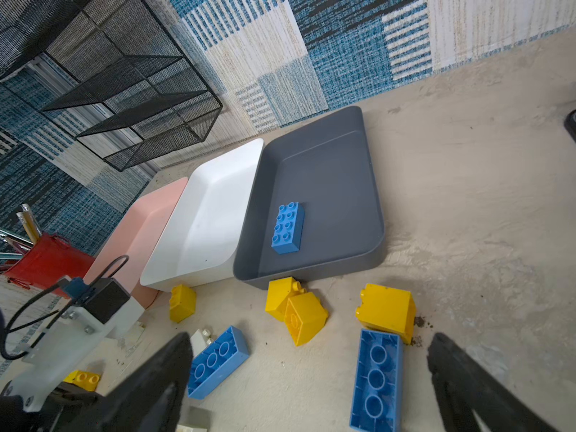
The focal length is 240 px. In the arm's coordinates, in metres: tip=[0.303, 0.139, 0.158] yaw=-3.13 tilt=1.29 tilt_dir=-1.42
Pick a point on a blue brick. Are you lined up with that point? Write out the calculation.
Blue brick: at (376, 405)
Going straight down, the gripper lands at: (383, 408)
Gap right in the image ≈ -0.006 m
Gap up in the image ≈ 0.002 m
Image right, in the arm's axes = (cos(yaw), sin(yaw)) = (cos(-3.13), sin(-3.13)) = (-1.000, -0.012)
Image up, in the arm's axes = (-sin(yaw), cos(yaw)) = (0.012, -1.000)
Move = gap right × image right + gap up × image up = -0.006 × (-1.000, -0.012) + 0.002 × (0.012, -1.000) = (0.006, -0.002) m
Target = tip + move = (0.303, 0.139) + (0.006, -0.002) = (0.309, 0.137) m
Distance to move = √(0.006² + (-0.002)²) = 0.006 m
Lined up (within 0.02 m)? 0.006 < 0.02, so yes
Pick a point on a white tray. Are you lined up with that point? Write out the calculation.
White tray: at (193, 254)
Going straight down, the gripper lands at: (383, 408)
Gap right in the image ≈ -0.279 m
Gap up in the image ≈ 0.219 m
Image right, in the arm's axes = (cos(yaw), sin(yaw)) = (cos(-3.13), sin(-3.13)) = (-1.000, -0.012)
Image up, in the arm's axes = (-sin(yaw), cos(yaw)) = (0.012, -1.000)
Move = gap right × image right + gap up × image up = -0.279 × (-1.000, -0.012) + 0.219 × (0.012, -1.000) = (0.282, -0.216) m
Target = tip + move = (0.303, 0.139) + (0.282, -0.216) = (0.585, -0.077) m
Distance to move = √(0.282² + (-0.216)²) = 0.355 m
Lined up (within 0.02 m)? 0.355 ≥ 0.02, so no
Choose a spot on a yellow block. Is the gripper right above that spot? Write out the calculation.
Yellow block: at (385, 312)
Going straight down, the gripper lands at: (383, 408)
Gap right in the image ≈ 0.018 m
Gap up in the image ≈ 0.057 m
Image right, in the arm's axes = (cos(yaw), sin(yaw)) = (cos(-3.13), sin(-3.13)) = (-1.000, -0.012)
Image up, in the arm's axes = (-sin(yaw), cos(yaw)) = (0.012, -1.000)
Move = gap right × image right + gap up × image up = 0.018 × (-1.000, -0.012) + 0.057 × (0.012, -1.000) = (-0.017, -0.057) m
Target = tip + move = (0.303, 0.139) + (-0.017, -0.057) = (0.286, 0.082) m
Distance to move = √((-0.017)² + (-0.057)²) = 0.059 m
Lined up (within 0.02 m)? 0.059 ≥ 0.02, so no
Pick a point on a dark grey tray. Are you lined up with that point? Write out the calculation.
Dark grey tray: at (316, 165)
Going straight down, the gripper lands at: (383, 408)
Gap right in the image ≈ -0.046 m
Gap up in the image ≈ 0.315 m
Image right, in the arm's axes = (cos(yaw), sin(yaw)) = (cos(-3.13), sin(-3.13)) = (-1.000, -0.012)
Image up, in the arm's axes = (-sin(yaw), cos(yaw)) = (0.012, -1.000)
Move = gap right × image right + gap up × image up = -0.046 × (-1.000, -0.012) + 0.315 × (0.012, -1.000) = (0.050, -0.314) m
Target = tip + move = (0.303, 0.139) + (0.050, -0.314) = (0.353, -0.175) m
Distance to move = √(0.050² + (-0.314)²) = 0.318 m
Lined up (within 0.02 m)? 0.318 ≥ 0.02, so no
